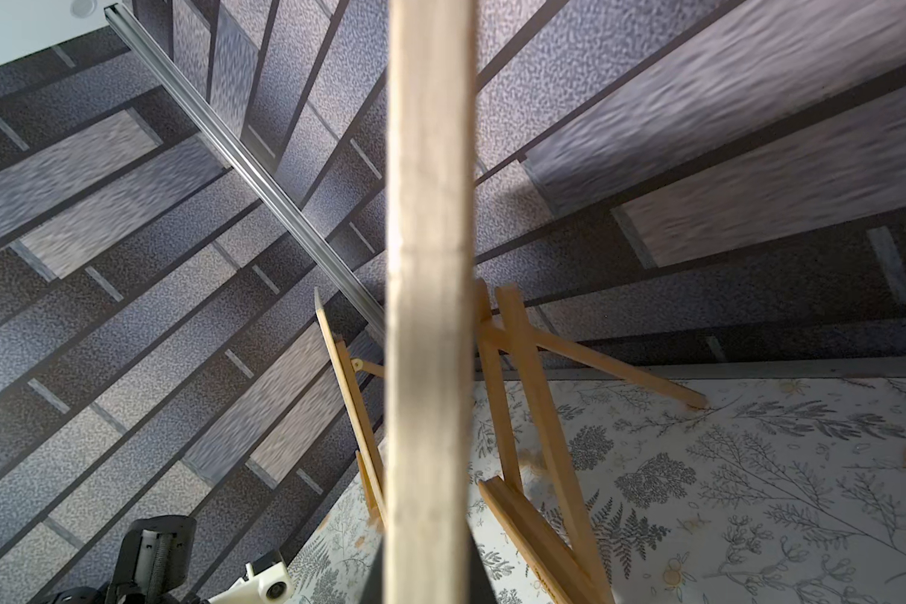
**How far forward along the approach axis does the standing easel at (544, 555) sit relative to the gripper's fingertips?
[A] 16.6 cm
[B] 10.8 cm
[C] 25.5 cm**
A

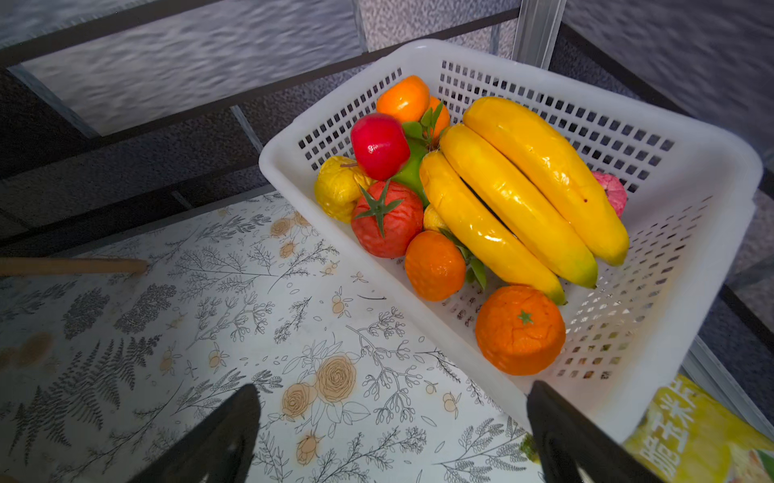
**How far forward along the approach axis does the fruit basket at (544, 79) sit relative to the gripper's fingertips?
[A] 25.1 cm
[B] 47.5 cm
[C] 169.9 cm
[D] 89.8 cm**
A

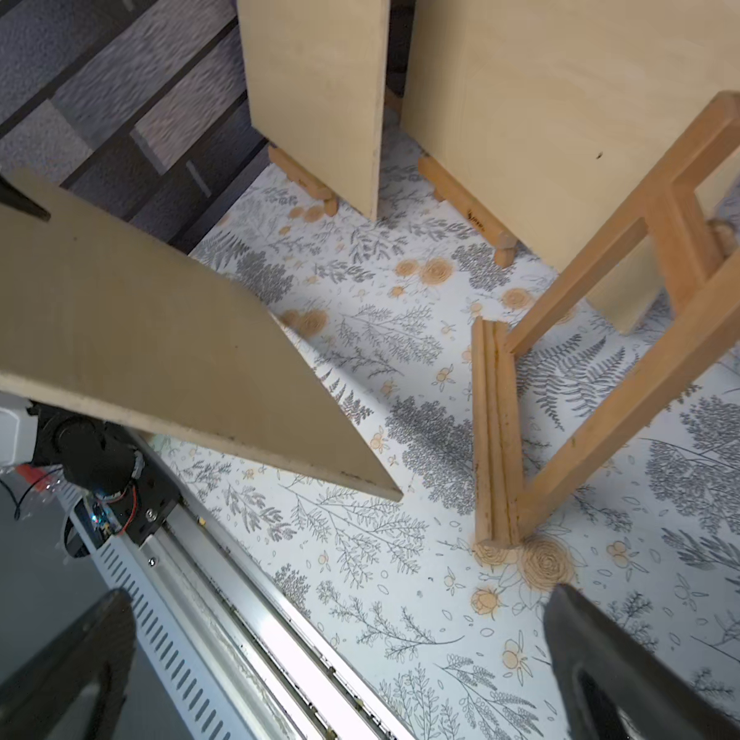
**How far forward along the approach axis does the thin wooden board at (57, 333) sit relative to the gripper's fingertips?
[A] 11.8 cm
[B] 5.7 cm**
A

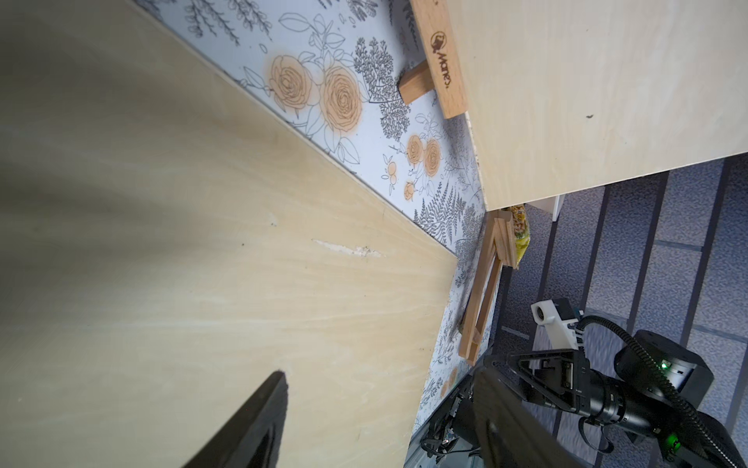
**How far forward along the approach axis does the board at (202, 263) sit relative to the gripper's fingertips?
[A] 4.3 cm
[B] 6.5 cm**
A

